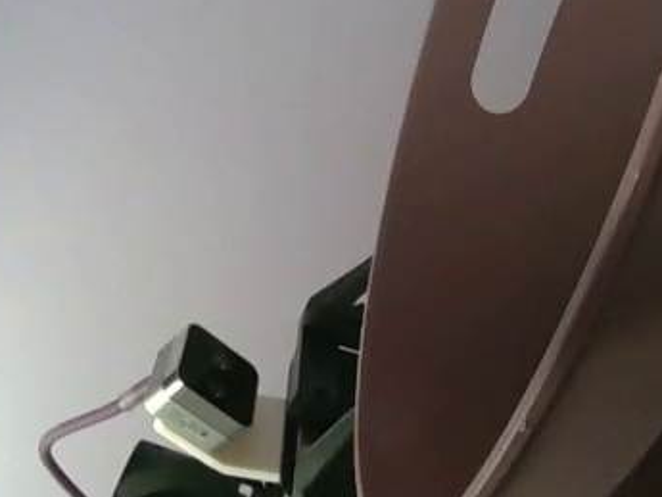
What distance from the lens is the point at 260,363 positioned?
72.5 centimetres

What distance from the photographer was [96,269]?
2.380 feet

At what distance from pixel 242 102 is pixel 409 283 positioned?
20.21 inches

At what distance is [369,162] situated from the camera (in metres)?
0.776

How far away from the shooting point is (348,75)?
0.792m

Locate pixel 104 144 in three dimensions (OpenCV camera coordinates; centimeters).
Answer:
(-21.7, -9.8, 74.9)

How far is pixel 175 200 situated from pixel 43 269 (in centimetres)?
13.9

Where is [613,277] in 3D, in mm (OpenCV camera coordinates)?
(38, 4, 100)

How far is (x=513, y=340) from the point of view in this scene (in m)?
0.285

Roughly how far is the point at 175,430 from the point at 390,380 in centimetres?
10.3

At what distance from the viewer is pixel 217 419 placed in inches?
12.49

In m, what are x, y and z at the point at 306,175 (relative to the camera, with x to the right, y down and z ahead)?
(-0.024, -0.071, 0.766)

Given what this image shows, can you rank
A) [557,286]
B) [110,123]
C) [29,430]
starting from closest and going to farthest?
[557,286], [29,430], [110,123]

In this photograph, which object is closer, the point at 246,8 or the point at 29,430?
the point at 29,430

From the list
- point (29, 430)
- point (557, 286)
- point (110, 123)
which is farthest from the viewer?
point (110, 123)

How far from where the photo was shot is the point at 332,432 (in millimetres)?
288

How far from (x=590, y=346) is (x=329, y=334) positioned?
0.894ft

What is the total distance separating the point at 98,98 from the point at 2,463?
1.167 feet

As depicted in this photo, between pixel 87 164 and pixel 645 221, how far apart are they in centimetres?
70.6

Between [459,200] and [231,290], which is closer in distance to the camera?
[459,200]

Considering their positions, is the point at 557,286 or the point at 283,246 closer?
the point at 557,286

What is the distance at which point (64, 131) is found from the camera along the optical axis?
0.747 metres

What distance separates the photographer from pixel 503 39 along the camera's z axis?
0.818 meters
